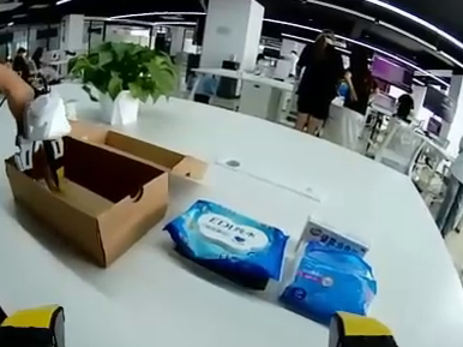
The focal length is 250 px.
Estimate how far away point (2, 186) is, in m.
0.456
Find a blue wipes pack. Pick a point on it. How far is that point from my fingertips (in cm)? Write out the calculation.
Where the fingertips would meet: at (218, 298), depth ≈ 12.8 cm
Blue wipes pack: at (244, 250), depth ≈ 33.6 cm
Ahead = object depth − fingertip depth = 33.6 − 12.8 = 20.8 cm
Right of the fingertips ≈ 5.2 cm
Down from the fingertips ≈ 2.0 cm
Distance = √(ahead² + right² + down²) = √(20.8² + 5.2² + 2.0²) = 21.5 cm
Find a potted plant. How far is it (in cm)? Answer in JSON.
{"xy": [130, 73], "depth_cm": 74.4}
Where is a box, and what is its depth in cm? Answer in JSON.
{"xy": [106, 197], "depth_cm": 47.1}
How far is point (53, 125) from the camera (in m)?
0.342
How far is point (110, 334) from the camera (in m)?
0.249
